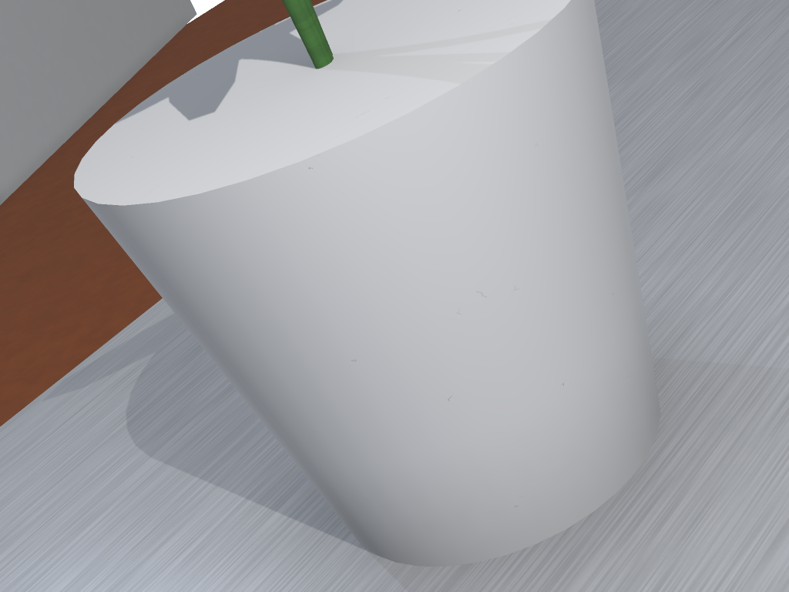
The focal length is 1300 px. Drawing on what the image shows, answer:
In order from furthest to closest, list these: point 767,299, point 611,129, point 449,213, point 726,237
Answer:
point 726,237
point 767,299
point 611,129
point 449,213

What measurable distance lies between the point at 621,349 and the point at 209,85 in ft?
0.417

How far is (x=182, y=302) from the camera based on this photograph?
29.8 cm

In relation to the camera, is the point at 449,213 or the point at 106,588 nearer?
the point at 449,213

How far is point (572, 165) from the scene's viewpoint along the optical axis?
286 mm

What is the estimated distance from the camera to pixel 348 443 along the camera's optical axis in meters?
0.307

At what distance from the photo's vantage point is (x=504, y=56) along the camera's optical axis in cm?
26.2

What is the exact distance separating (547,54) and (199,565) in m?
0.187

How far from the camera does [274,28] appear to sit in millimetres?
371

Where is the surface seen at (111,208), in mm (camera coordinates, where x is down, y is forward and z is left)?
(-19, 284, 62)

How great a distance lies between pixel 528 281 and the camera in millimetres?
286

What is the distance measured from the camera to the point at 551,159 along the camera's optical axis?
28.0cm

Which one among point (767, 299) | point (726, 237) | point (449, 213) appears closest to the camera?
point (449, 213)

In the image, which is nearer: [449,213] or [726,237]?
[449,213]

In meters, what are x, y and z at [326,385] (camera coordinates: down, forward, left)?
(0.020, 0.294, 0.015)

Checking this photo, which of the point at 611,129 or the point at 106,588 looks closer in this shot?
the point at 611,129

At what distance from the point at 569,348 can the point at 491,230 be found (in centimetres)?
4.1

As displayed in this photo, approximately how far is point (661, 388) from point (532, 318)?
8.4cm

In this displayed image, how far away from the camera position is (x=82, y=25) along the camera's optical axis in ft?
16.461

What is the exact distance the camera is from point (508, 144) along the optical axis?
0.270 meters

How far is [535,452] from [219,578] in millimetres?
109

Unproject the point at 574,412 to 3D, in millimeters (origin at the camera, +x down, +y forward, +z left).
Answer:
(28, 309, -43)

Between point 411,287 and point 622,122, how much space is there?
0.285m
